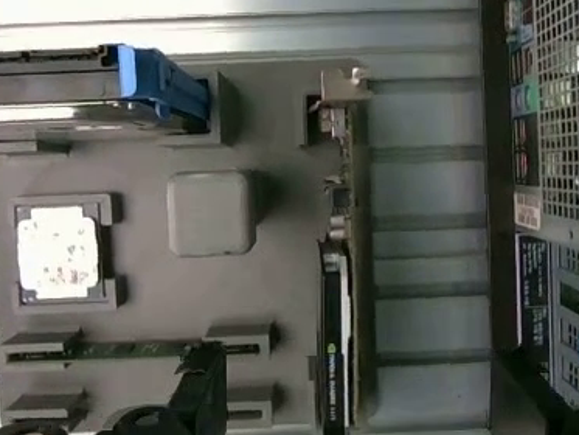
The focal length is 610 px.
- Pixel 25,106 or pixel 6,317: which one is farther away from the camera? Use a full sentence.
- Between pixel 25,106 and pixel 6,317, the object deeper in the scene is pixel 6,317.
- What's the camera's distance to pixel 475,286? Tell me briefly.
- By my estimate, pixel 475,286 is 0.355 m from the camera.
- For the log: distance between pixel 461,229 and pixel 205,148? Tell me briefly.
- distance from pixel 461,229 to pixel 205,148 is roughly 0.155 m
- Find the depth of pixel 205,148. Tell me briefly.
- The camera depth at pixel 205,148 is 0.350 m.
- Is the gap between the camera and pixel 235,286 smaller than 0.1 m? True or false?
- False.
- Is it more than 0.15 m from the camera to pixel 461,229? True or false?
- True.
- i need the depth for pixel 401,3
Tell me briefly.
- The photo places pixel 401,3 at a depth of 0.342 m.
